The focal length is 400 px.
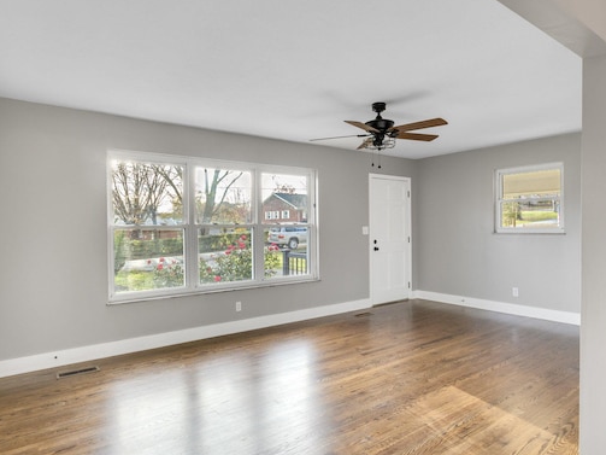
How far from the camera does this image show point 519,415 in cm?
281

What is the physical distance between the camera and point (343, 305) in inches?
235

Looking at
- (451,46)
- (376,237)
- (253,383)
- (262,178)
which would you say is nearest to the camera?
(451,46)

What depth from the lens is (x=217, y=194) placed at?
15.9ft

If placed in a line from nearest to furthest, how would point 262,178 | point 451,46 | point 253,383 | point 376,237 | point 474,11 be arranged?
point 474,11
point 451,46
point 253,383
point 262,178
point 376,237

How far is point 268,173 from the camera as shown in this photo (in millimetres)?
5291

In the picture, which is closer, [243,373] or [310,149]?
[243,373]

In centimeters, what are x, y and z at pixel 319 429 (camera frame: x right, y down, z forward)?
(11, 131, 259)

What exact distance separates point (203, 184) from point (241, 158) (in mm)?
605

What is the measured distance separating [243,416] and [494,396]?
1.92m

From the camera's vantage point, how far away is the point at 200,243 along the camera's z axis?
184 inches

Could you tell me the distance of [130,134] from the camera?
4.13m

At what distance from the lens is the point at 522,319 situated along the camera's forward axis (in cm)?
553

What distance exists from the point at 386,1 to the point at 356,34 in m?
0.37

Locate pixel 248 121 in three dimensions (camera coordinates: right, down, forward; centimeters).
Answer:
(-60, -116, 436)

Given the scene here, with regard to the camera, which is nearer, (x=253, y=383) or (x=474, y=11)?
(x=474, y=11)

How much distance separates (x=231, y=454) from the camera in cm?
231

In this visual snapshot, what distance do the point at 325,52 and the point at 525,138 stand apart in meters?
3.99

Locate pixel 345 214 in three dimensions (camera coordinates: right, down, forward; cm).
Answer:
(63, -20, 603)

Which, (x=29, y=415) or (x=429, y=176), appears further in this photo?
(x=429, y=176)

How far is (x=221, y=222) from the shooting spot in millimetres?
4851

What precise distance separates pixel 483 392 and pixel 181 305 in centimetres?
308

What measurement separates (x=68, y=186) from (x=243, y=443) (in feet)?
9.51
